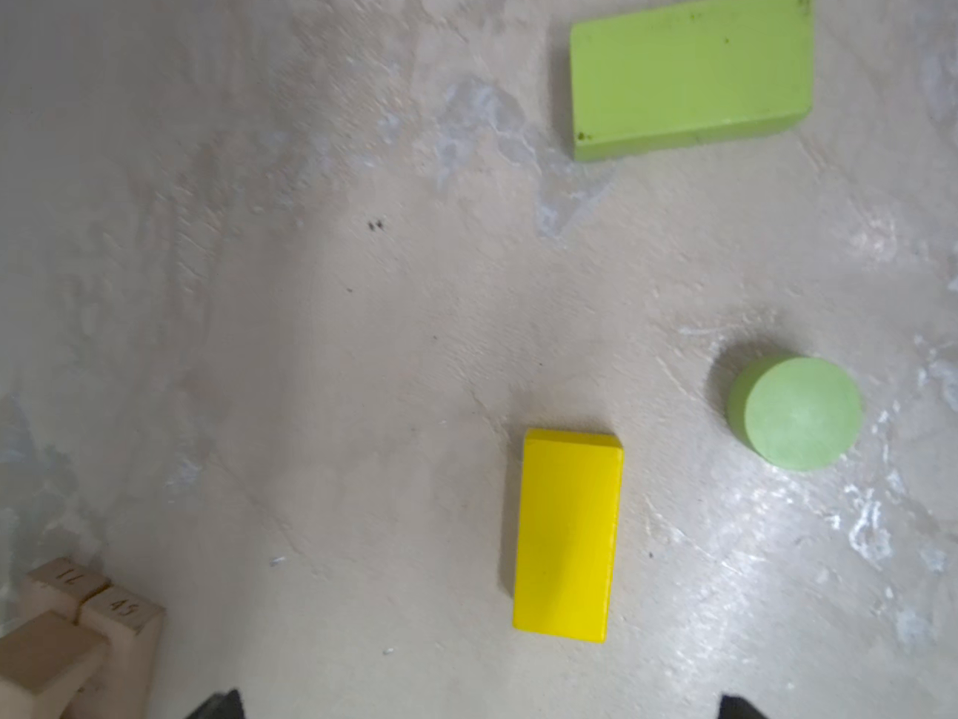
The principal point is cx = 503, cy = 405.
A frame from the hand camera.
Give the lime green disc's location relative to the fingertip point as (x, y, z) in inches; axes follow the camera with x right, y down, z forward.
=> (3.5, -2.0, 1.7)
